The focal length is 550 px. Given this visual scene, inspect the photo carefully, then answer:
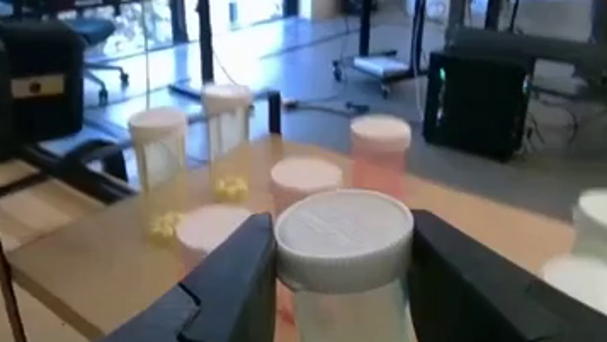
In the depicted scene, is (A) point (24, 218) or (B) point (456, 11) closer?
(A) point (24, 218)

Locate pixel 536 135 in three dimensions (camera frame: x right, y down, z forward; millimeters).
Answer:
(1250, -194, 2971)

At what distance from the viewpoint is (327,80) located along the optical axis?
12.189ft

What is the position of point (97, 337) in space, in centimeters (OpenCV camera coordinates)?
(-8.2, 6.6, 22.0)

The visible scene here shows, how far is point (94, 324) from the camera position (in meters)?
0.22

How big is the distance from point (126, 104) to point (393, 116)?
1608 millimetres

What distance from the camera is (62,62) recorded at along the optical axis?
28.0cm

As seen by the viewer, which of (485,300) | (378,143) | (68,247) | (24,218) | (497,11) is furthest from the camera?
(497,11)

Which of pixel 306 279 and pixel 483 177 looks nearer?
pixel 306 279

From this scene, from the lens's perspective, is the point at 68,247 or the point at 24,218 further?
the point at 24,218

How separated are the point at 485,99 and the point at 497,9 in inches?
37.12

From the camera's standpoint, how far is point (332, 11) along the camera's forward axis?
5237mm

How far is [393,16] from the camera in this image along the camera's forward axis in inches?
186.99

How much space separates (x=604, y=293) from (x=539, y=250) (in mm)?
137

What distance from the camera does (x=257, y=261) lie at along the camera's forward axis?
0.271 feet

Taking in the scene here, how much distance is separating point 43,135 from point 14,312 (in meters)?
0.09

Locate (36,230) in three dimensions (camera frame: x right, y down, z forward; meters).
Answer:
(-0.268, 0.059, 0.550)

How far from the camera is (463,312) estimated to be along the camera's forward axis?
0.252ft

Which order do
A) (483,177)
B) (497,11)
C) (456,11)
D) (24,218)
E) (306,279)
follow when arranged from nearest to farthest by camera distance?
(306,279), (24,218), (483,177), (456,11), (497,11)

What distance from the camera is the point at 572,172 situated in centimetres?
259.0

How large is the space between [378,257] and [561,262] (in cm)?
8.4

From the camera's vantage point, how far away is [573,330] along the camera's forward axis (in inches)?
2.48

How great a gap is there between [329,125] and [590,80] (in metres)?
1.45
